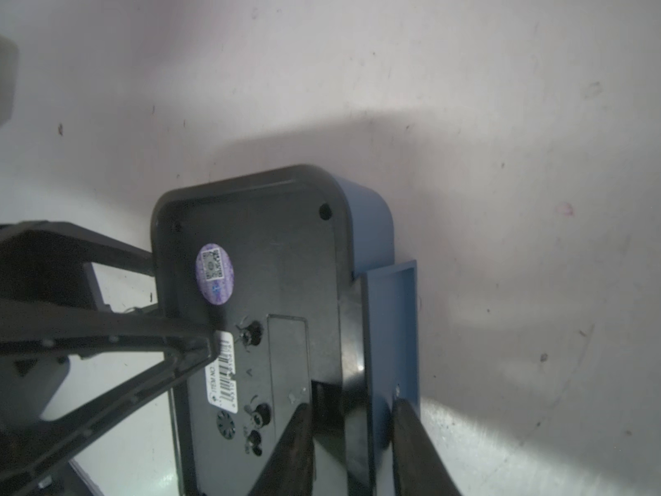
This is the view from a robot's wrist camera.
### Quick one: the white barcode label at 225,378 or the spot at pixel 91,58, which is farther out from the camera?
the spot at pixel 91,58

